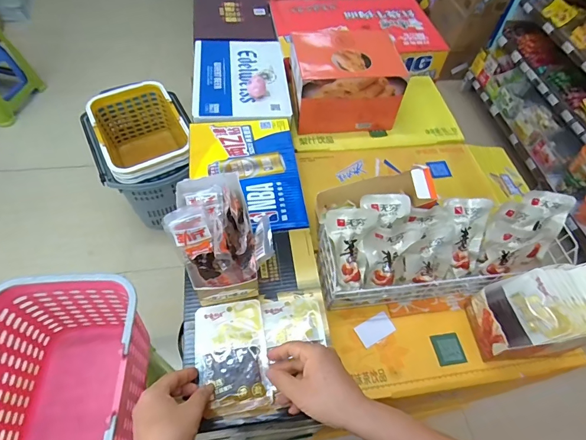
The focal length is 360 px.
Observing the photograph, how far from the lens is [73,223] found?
1.740 m

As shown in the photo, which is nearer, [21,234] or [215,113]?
[215,113]

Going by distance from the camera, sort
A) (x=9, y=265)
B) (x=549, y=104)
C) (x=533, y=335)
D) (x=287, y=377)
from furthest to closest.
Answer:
(x=549, y=104), (x=9, y=265), (x=533, y=335), (x=287, y=377)

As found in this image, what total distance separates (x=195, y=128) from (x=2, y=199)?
164.5cm

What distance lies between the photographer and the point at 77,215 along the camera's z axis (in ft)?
5.816

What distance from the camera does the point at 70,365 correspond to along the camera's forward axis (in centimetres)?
84.8

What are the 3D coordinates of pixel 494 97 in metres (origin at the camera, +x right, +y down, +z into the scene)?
(1.106, -0.672, 1.997)

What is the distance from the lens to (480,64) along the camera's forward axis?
2.101 metres

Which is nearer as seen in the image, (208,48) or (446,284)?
(446,284)

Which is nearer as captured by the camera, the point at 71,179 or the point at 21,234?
the point at 21,234

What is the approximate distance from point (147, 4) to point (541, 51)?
2.189m

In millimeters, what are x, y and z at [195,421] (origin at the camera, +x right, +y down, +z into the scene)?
(-101, 208, 376)

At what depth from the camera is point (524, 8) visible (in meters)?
1.853

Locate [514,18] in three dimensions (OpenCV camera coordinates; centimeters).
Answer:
(117.0, -106.3, 192.6)

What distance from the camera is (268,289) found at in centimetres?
54.3

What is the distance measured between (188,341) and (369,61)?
0.625 metres

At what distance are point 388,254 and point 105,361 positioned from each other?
2.482 ft

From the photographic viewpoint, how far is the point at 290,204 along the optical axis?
63.7 centimetres

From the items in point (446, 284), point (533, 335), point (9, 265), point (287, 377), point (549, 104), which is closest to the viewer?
point (287, 377)

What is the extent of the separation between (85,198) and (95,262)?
47.1cm

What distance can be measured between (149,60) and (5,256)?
1357 mm

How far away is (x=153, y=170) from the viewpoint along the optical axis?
1.256 meters

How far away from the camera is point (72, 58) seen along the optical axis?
2.185 metres
